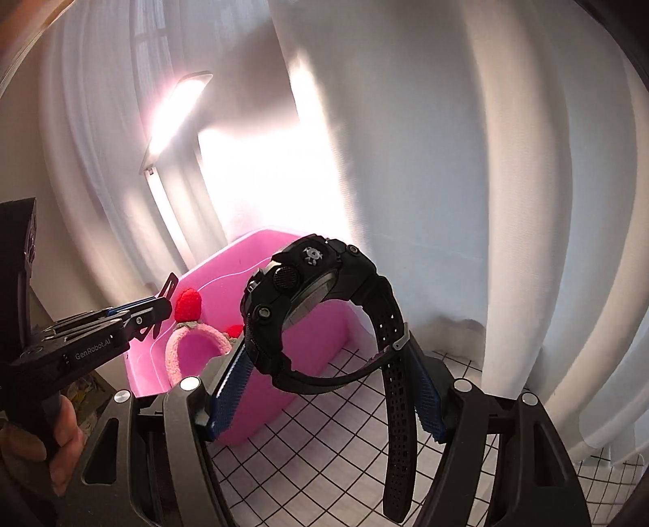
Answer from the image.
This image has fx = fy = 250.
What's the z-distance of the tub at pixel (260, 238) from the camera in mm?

about 479 mm

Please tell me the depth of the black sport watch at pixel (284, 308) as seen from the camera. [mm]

about 91 mm

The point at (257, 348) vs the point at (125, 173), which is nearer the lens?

the point at (257, 348)

